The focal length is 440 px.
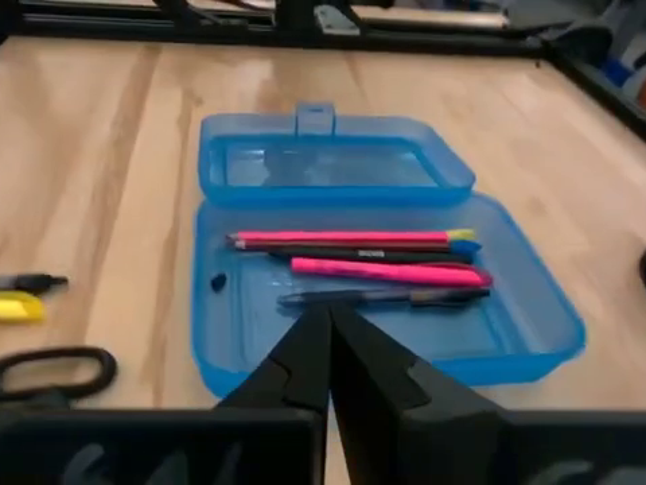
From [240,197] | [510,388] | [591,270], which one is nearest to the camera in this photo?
[510,388]

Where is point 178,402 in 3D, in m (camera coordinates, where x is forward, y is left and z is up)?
(0.219, 0.075, -0.083)

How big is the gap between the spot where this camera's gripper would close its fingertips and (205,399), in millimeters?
143

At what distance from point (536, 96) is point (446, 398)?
1.879 feet

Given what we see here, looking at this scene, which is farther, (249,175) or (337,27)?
(337,27)

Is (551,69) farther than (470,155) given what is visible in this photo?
Yes

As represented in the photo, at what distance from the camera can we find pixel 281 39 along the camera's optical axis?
551 mm

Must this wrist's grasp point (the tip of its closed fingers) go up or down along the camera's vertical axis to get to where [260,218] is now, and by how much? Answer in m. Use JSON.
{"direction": "up", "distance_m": 0.036}

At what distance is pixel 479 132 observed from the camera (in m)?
0.46

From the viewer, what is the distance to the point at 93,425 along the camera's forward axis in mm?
32

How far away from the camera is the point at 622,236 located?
0.37 m

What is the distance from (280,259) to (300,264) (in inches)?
0.70

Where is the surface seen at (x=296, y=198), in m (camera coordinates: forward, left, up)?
(0.306, 0.019, 0.031)

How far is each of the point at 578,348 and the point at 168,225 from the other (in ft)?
0.86

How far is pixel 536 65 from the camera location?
2.015 ft

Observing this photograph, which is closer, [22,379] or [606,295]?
[22,379]

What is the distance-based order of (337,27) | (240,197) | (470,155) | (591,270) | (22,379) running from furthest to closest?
(337,27), (470,155), (591,270), (240,197), (22,379)

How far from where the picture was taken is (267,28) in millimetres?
545

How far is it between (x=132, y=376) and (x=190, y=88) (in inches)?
13.04

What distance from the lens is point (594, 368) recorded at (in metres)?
0.28

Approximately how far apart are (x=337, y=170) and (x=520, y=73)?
0.36 meters

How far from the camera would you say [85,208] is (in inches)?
12.07

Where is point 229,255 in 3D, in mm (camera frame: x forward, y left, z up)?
(292, 64, -9)

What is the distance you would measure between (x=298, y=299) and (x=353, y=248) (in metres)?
0.06

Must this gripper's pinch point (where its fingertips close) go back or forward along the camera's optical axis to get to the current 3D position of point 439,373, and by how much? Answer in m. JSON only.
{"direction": "back", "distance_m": 0.040}

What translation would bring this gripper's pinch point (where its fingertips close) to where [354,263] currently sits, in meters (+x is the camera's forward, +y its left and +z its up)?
(0.181, -0.020, 0.005)

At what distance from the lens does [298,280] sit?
287mm
